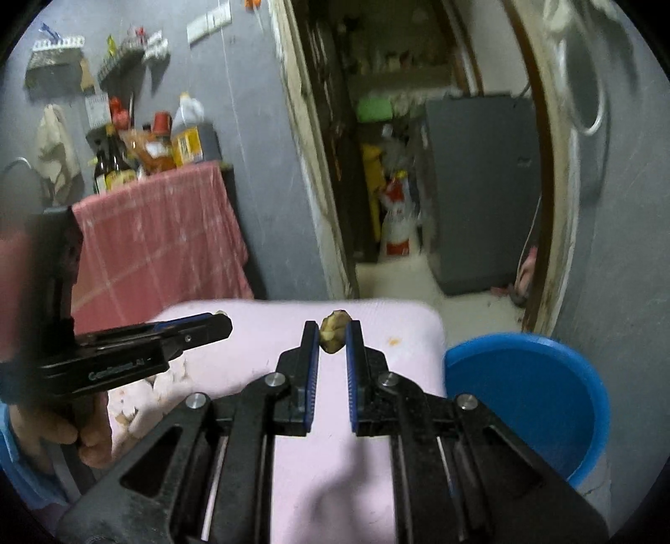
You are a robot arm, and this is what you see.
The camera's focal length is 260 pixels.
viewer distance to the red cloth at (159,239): 427 mm
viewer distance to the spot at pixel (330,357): 240 mm
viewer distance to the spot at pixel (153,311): 412 mm
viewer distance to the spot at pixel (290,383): 79 mm
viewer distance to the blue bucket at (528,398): 283 mm
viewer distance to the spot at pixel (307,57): 549 mm
